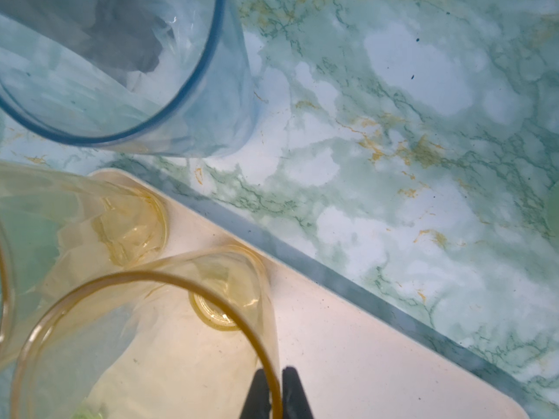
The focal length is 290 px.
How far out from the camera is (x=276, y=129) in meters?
0.23

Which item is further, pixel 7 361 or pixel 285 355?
pixel 285 355

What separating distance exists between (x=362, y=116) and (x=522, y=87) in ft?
0.37

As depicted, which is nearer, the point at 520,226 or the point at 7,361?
the point at 7,361

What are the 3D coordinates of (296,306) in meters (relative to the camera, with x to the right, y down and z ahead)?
(0.013, 0.071, 0.226)

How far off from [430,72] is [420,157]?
0.06 metres

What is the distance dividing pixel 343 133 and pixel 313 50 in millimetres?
62

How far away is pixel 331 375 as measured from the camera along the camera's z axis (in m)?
0.23

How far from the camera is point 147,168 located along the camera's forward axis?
232mm

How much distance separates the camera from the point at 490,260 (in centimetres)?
22.3

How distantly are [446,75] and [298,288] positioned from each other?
0.593 feet

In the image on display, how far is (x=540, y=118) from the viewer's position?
21.9cm

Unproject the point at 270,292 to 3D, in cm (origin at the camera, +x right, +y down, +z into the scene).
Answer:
(-0.7, 6.1, 22.6)

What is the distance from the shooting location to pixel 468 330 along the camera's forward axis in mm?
225

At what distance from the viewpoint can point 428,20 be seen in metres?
0.22

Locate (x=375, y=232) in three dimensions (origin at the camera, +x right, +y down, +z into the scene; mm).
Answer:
(72, 17, 226)

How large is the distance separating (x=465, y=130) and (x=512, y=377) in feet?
0.58

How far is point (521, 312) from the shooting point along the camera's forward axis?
224 mm

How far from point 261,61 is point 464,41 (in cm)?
14.5

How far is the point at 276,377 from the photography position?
0.289 feet
